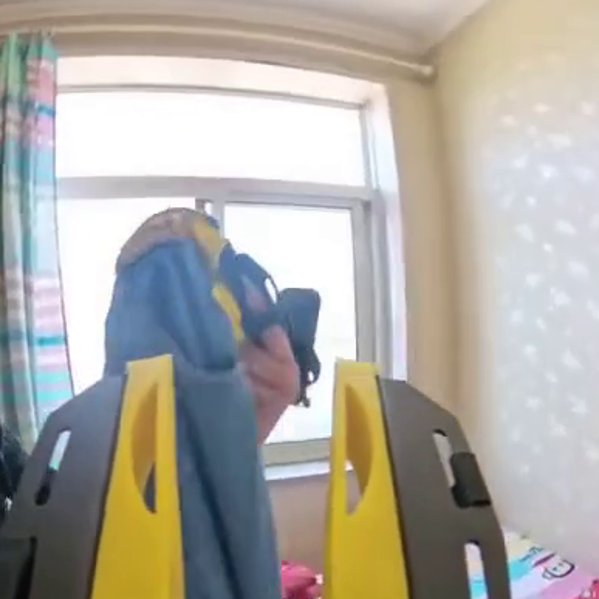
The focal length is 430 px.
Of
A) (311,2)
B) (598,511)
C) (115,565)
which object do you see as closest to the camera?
(115,565)

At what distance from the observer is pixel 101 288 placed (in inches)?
72.04

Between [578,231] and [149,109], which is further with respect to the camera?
[149,109]

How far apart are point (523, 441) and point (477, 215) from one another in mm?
996

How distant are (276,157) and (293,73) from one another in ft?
1.462

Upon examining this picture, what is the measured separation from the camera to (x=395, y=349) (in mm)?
2059

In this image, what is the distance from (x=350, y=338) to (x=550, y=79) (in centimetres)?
146.0

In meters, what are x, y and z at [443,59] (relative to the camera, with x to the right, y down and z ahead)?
(0.759, -1.255, 2.046)

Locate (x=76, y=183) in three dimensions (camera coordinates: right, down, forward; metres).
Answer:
(-1.052, -0.596, 1.888)

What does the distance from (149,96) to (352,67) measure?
1059 millimetres

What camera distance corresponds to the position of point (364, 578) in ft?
0.197

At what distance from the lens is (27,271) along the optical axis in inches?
56.25

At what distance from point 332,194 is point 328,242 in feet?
0.829

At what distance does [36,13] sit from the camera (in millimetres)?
1659

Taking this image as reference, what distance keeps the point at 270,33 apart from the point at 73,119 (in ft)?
3.552

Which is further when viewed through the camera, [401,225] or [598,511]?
[401,225]

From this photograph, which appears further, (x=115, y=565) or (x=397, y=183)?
(x=397, y=183)

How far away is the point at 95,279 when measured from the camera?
1.842m

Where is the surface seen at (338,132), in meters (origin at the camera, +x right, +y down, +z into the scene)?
(0.229, -0.939, 2.364)

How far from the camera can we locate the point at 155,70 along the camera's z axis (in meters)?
1.985

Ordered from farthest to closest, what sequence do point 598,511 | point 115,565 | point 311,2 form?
point 311,2 > point 598,511 > point 115,565

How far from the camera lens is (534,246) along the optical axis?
1.576 m

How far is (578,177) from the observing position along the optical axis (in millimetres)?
1356
